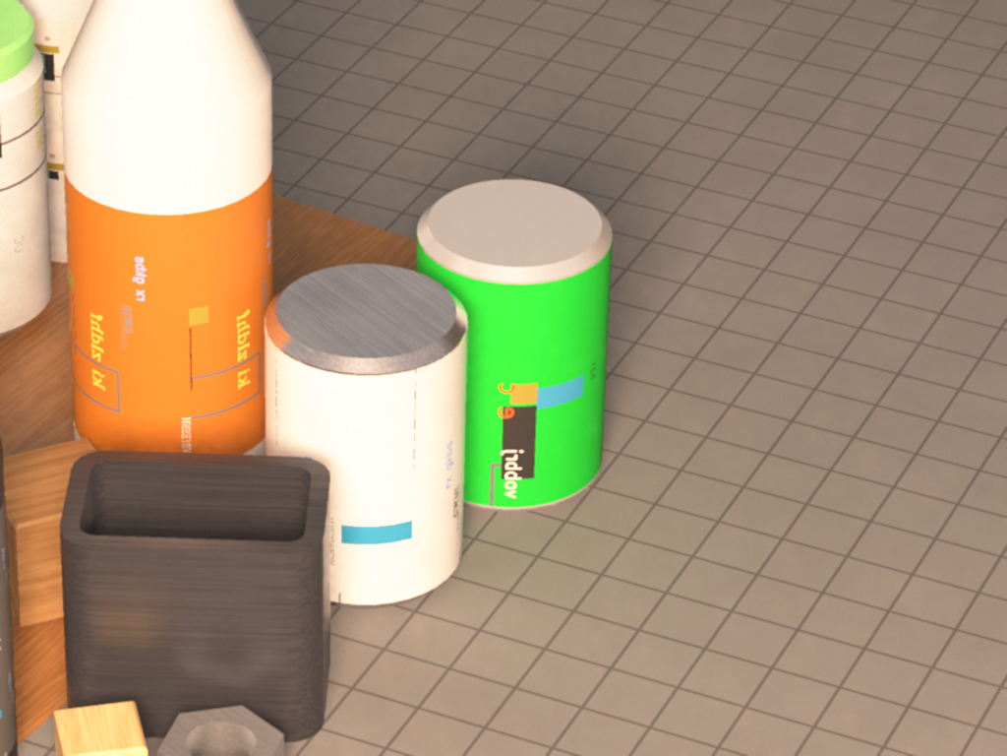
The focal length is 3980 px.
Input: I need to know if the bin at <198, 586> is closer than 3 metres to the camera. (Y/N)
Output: Y
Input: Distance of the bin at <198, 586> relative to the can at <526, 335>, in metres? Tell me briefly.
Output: Straight line: 0.18 metres.
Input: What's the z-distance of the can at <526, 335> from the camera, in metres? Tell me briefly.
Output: The depth is 1.49 metres.
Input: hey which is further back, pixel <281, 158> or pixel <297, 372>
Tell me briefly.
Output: It would be pixel <281, 158>.
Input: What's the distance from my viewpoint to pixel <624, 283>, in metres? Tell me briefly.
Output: Approximately 1.68 metres.
